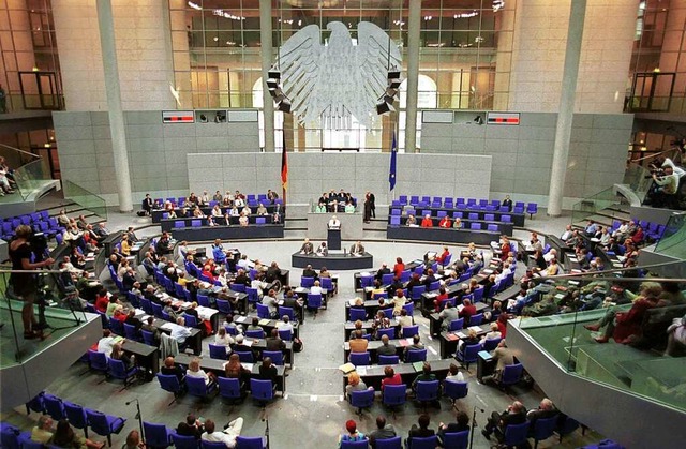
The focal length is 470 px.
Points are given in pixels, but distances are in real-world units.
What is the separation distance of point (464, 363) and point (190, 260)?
9303mm

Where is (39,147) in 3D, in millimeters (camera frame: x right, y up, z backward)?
(-17892, 4544, -27875)

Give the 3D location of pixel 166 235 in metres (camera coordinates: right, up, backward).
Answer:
(-6.51, -0.40, -17.47)

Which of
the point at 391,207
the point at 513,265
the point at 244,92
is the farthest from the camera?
the point at 244,92

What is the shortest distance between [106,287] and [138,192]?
11.6 metres

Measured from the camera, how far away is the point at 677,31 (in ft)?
77.9

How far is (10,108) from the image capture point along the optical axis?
23.5m

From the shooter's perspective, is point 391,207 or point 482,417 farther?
point 391,207

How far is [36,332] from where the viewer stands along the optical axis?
22.9 ft

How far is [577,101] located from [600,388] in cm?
2274

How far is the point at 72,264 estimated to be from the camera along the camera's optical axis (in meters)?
15.1

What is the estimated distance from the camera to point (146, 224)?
71.4 feet

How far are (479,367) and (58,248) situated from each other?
44.6 ft

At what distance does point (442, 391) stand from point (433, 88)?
2000cm

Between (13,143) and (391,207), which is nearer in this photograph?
(391,207)

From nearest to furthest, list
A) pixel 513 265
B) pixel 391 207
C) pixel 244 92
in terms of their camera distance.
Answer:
1. pixel 513 265
2. pixel 391 207
3. pixel 244 92

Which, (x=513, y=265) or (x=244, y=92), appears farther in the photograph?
(x=244, y=92)

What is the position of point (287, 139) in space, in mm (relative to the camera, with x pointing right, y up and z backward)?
(-3132, 4804, -26859)

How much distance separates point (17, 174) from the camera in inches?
629

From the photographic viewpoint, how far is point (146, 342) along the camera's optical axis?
35.9ft

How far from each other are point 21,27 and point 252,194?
14988 mm

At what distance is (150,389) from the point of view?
1002cm

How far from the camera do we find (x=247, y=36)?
2573 cm
